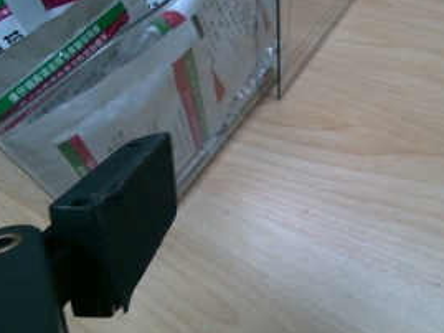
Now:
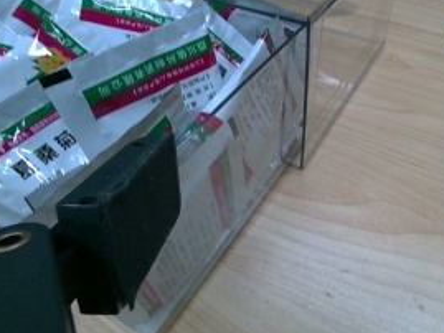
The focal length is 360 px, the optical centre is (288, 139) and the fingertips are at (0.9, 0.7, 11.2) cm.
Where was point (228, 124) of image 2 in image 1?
[192, 22]
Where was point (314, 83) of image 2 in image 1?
[288, 14]
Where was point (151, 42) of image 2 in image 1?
out of view
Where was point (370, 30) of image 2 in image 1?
out of view
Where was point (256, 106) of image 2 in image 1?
[224, 12]
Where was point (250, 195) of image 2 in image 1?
[223, 117]
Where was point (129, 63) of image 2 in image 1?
out of view
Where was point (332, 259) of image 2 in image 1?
[311, 179]
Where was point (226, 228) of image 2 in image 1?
[200, 148]
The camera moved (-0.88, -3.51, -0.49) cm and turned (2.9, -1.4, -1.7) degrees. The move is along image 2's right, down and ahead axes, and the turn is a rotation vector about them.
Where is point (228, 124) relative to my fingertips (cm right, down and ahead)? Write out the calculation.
Match in image 1: (192, 22)
Lens distortion: small
Without the rotation = (192, 22) rotated by (-2.9, 1.4, 1.7) degrees = (206, 40)
Shift in y = 40 − 124 = -84 px
Pixels from centre = 40 − 139 = -99 px
Depth = (focal length × move down − pixels from centre × move ahead) ÷ shift = (360 × (-3.51) − (-99) × (-0.49)) ÷ (-84) = (-1263.6 − 48.51) ÷ (-84) = -1312.11 ÷ (-84) = 15.6 cm
Right of the camera = (x − centre x) × depth ÷ focal length = (228 − 288) × 15.6 ÷ 360 = -2.6 cm
Down from the camera = (y − centre y) × depth ÷ focal length = (124 − 139) × 15.6 ÷ 360 = -0.7 cm
From the fingertips = (right, down, depth) − fingertips = (-2.6, -0.7, 15.6) − (0.9, 0.7, 11.2) = (-3.5, -1.4, 4.4) cm
Is that point where the fingertips would close? no
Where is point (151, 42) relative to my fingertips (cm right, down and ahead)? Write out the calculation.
Match in image 1: out of view, so can't triangulate
Depth by eye ≈ 14.4 cm
Right of the camera = (x − centre x) × depth ÷ focal length = (151 − 288) × 14.4 ÷ 360 = -5.5 cm
Down from the camera = (y − centre y) × depth ÷ focal length = (42 − 139) × 14.4 ÷ 360 = -3.9 cm
From the fingertips = (right, down, depth) − fingertips = (-5.5, -3.9, 14.4) − (0.9, 0.7, 11.2) = (-6.4, -4.6, 3.2) cm
Is that point where the fingertips would close? no
